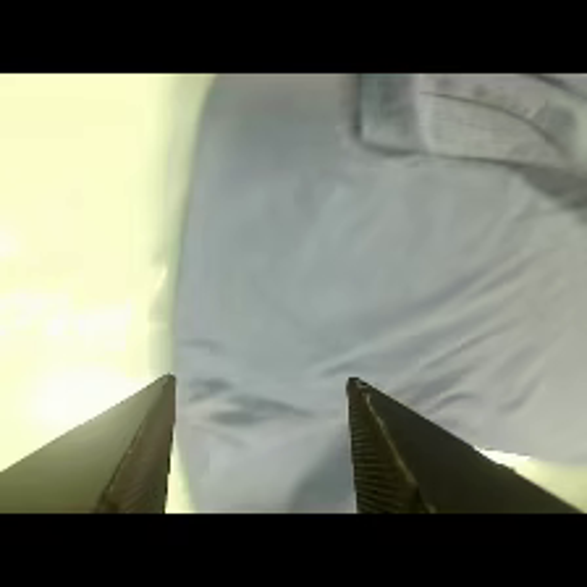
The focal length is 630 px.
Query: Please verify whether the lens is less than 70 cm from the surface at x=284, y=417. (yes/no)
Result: Yes
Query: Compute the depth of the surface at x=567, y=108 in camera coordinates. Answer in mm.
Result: 352 mm
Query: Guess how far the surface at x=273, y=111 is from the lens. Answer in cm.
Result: 26.1 cm
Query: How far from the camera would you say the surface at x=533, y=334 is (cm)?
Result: 46.1 cm
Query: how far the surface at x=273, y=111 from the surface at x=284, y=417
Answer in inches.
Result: 6.9 in
